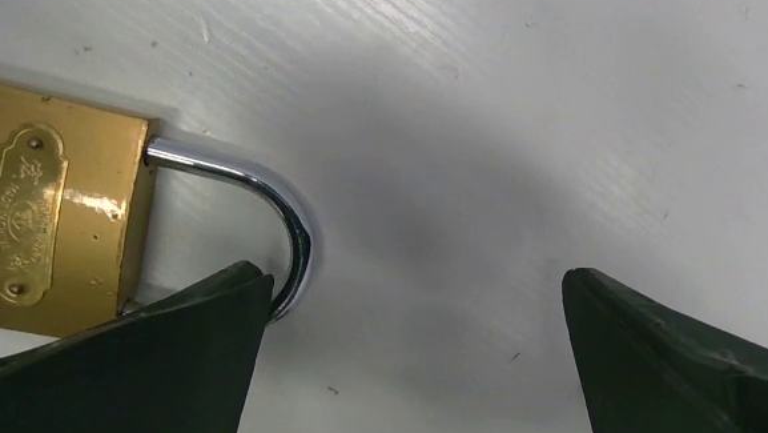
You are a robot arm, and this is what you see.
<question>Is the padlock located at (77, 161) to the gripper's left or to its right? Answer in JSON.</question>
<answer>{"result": "left"}</answer>
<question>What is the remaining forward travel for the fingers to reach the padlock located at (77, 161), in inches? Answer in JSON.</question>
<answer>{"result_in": 0.4}</answer>
